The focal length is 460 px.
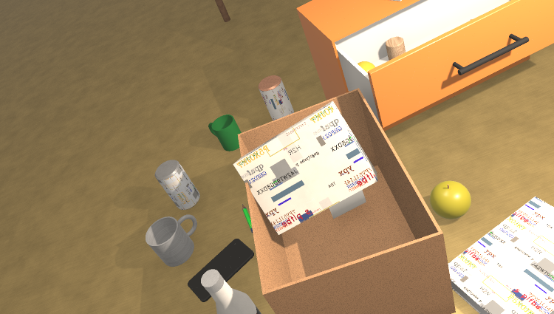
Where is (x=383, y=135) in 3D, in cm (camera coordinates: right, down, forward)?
(18.3, -3.7, 78.4)

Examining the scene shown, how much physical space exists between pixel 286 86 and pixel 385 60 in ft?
1.331

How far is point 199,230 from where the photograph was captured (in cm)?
108.5

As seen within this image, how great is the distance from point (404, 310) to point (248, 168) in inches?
13.62

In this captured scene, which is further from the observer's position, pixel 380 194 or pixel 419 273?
pixel 380 194

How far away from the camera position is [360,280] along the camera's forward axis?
2.142 ft

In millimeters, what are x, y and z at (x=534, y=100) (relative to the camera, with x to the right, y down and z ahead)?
(576, -127, 1027)

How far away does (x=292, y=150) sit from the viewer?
0.786 m

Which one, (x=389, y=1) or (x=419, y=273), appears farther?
(x=389, y=1)

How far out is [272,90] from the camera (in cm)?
119.8

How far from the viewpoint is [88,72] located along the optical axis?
2012 millimetres

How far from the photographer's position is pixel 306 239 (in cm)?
95.7

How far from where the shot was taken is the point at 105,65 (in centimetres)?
200.7

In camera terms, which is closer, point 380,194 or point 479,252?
point 479,252

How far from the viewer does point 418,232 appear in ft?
2.630

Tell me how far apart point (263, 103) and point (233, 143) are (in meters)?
0.196

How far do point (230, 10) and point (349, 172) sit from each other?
140.3 cm
